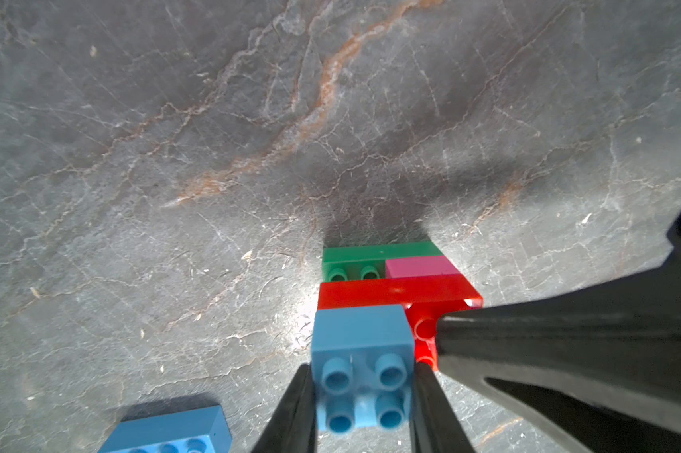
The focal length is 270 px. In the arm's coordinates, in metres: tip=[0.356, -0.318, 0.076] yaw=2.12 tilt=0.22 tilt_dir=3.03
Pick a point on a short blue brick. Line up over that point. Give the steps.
Short blue brick: at (178, 445)
Spot straight below the gripper: (361, 384)
Gap right in the picture: about -0.102 m
Gap up in the picture: about -0.083 m
Picture right, in the arm's axes = (cos(yaw), sin(yaw)) = (cos(2.12), sin(2.12)) = (-0.522, 0.853)
Picture up, in the arm's axes = (-sin(yaw), cos(yaw)) = (-0.853, -0.522)
Move = gap right * picture right + gap up * picture up = -0.102 * (-0.522, 0.853) + (-0.083) * (-0.853, -0.522) = (0.124, -0.044) m
Goal = tip + move = (0.356, -0.318) + (0.124, -0.044) = (0.480, -0.362) m
Length of the move = sqrt(0.124^2 + (-0.044)^2) = 0.132 m
Lined up before the move (within 0.02 m)? 0.132 >= 0.02, so no
